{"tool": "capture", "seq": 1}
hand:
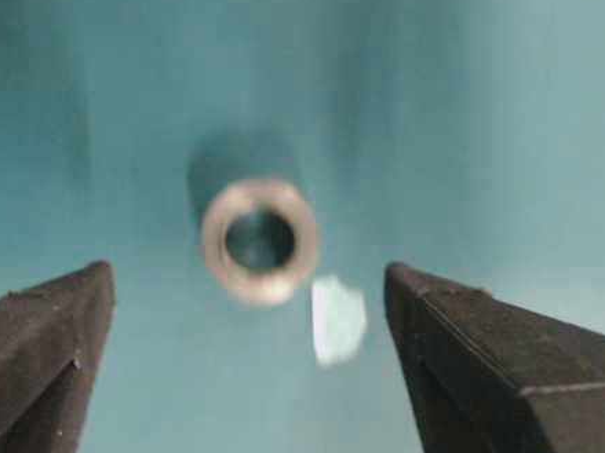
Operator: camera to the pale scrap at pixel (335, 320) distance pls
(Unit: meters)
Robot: Around 0.195 meters
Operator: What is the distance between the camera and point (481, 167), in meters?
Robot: Around 0.194 meters
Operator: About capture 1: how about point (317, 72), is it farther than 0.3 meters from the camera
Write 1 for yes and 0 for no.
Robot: 0
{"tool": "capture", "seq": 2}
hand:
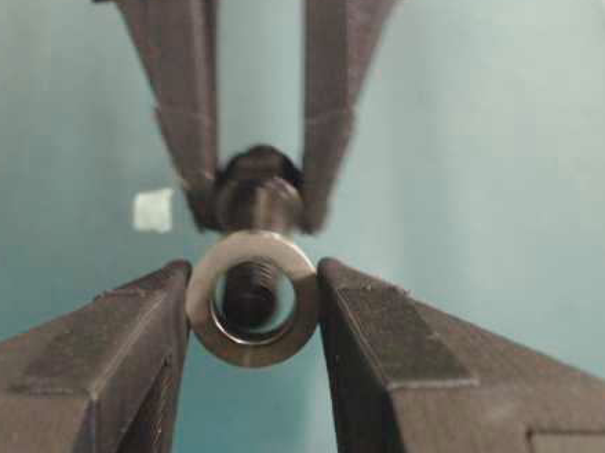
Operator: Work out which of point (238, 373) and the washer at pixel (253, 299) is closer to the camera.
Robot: The washer at pixel (253, 299)
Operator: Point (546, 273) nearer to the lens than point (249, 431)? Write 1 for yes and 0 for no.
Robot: 0
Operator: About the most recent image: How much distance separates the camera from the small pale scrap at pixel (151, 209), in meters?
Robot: Around 0.263 meters
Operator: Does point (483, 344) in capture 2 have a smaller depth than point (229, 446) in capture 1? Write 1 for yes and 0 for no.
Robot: 1
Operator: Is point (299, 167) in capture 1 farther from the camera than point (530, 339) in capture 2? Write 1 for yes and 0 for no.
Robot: 0
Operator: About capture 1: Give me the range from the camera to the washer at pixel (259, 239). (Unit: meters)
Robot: Around 0.184 meters
